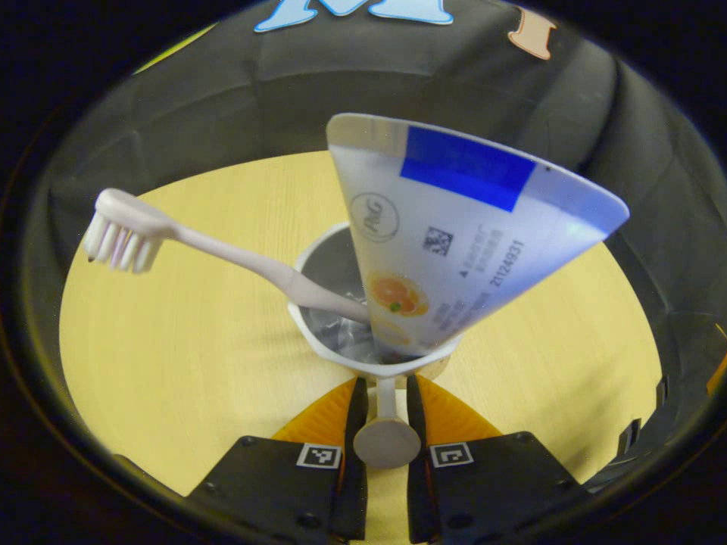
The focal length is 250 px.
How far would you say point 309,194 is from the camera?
35.5 centimetres

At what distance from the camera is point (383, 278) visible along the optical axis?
0.226 feet

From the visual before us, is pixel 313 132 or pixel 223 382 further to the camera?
pixel 313 132

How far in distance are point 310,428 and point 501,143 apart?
2.408 ft

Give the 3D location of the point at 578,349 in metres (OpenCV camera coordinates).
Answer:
(0.286, 0.117, 0.212)

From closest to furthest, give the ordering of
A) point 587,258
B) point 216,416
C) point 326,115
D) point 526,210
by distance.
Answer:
point 526,210, point 216,416, point 587,258, point 326,115

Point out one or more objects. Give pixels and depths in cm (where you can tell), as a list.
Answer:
- toothpaste tube (459, 227): 4.6 cm
- toothbrush (222, 250)
- white cup (319, 344)
- coaster (438, 369)

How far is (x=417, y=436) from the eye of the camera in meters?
0.070

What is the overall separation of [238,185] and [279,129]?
21.1 cm

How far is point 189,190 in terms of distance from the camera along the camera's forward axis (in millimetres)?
369

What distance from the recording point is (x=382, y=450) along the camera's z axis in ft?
0.215

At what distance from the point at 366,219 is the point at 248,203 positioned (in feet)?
1.170

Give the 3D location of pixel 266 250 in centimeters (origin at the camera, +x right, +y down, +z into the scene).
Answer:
(-12.2, -3.2, 28.8)

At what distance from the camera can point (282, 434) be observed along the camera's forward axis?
2.89 inches

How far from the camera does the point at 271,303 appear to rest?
0.833 ft

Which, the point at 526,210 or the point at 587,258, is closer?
the point at 526,210

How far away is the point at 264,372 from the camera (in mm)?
208

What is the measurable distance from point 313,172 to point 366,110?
0.239m
